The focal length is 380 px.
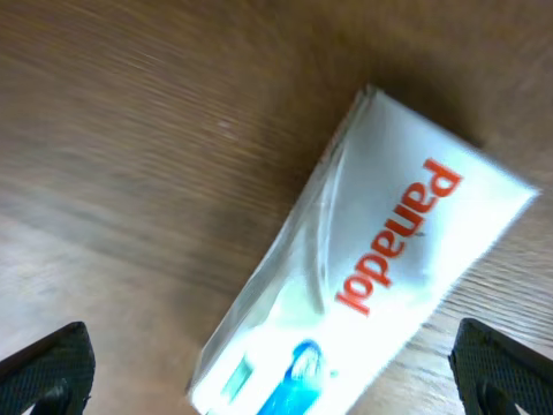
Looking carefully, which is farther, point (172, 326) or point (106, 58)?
point (172, 326)

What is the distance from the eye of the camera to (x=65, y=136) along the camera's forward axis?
0.134 metres

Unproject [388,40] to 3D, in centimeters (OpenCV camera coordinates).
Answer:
(3.5, -5.2, 11.5)

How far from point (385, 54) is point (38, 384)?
124mm

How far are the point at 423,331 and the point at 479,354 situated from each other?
0.221 feet

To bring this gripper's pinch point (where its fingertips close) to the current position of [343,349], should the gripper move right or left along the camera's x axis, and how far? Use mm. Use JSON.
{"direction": "right", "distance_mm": 22}

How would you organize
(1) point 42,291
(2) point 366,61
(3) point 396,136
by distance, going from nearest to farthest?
1. (3) point 396,136
2. (2) point 366,61
3. (1) point 42,291

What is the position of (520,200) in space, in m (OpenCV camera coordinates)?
(0.065, -0.002, 0.099)

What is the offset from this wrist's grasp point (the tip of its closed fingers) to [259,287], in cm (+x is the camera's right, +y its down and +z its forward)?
(-0.4, -0.8, 2.5)

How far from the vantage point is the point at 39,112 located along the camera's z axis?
0.132m

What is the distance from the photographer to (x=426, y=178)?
9.8 cm

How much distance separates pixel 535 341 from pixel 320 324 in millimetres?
96

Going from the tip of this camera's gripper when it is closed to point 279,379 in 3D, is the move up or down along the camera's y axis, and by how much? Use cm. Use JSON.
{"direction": "down", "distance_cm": 2.1}

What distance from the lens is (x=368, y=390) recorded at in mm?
159

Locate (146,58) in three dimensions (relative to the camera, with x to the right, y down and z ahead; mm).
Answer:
(-43, -49, 123)

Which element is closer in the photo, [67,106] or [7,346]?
[67,106]

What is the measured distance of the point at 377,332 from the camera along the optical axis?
0.367ft

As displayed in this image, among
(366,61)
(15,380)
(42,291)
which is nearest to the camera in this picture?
(15,380)

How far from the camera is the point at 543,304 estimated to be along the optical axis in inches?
5.51

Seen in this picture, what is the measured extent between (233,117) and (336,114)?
3.5 centimetres

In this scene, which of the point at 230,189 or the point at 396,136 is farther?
the point at 230,189

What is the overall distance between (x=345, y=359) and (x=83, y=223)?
0.356 ft

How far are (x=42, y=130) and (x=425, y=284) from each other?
0.139 meters

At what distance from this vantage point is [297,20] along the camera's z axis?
116 mm

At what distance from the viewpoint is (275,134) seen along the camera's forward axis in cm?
12.7

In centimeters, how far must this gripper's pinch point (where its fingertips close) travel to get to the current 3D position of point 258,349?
2.7

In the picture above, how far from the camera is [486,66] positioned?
115 millimetres
